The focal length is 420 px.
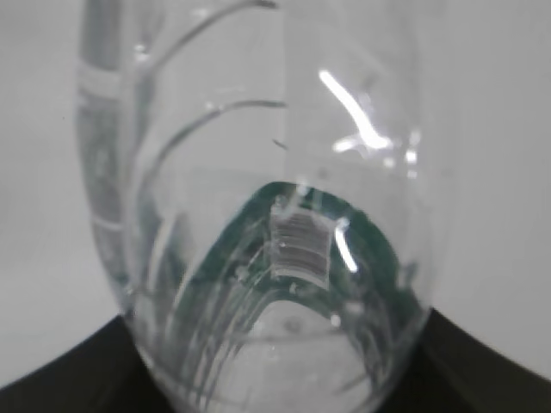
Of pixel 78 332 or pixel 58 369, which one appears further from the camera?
pixel 78 332

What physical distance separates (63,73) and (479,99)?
33.4 cm

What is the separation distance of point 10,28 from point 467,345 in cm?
24.8

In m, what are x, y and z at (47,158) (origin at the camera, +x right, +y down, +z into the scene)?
(-0.141, -0.020, 0.262)

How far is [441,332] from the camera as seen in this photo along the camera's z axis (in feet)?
0.270

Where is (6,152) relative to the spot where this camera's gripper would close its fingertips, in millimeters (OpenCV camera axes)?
(-147, -46, 113)

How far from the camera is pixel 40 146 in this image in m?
0.254

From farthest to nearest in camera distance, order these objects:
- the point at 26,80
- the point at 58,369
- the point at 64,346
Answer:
the point at 64,346 → the point at 26,80 → the point at 58,369

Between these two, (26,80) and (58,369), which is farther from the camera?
(26,80)

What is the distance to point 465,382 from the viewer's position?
0.065 m

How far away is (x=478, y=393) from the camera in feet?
0.201

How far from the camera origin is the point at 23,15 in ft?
0.733

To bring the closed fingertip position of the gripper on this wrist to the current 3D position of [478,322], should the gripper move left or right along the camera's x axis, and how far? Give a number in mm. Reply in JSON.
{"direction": "right", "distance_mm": 179}

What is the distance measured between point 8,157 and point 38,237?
61mm

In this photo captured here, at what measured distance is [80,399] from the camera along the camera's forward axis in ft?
0.201

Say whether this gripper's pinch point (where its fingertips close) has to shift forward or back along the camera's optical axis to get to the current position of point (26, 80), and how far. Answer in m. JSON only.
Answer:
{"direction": "forward", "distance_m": 0.113}

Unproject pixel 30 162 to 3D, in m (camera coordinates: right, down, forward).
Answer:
(-0.145, -0.017, 0.251)

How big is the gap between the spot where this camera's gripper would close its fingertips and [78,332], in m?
0.275

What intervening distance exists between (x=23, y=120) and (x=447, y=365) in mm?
249

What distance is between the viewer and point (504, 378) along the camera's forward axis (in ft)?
0.217

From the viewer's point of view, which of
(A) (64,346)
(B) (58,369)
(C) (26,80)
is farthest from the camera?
(A) (64,346)

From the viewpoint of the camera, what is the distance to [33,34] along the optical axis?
231 millimetres

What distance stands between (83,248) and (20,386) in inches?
10.64

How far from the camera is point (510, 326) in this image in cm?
37.8

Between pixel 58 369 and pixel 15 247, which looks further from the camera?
pixel 15 247

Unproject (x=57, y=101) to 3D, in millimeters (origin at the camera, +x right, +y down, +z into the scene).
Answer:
(-133, -54, 257)

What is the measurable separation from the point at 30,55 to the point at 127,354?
0.217m
